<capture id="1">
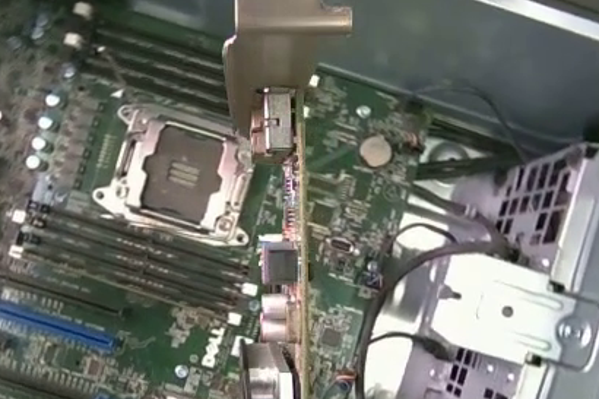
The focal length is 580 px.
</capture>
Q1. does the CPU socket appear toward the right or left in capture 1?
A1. left

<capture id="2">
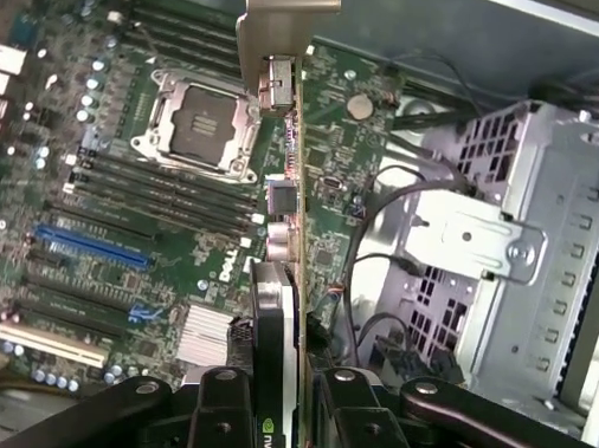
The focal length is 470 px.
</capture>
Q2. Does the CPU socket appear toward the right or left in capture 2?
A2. left

